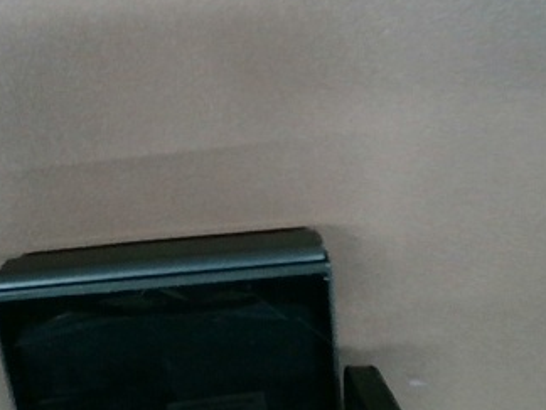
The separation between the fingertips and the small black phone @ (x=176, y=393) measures 2.5 cm.
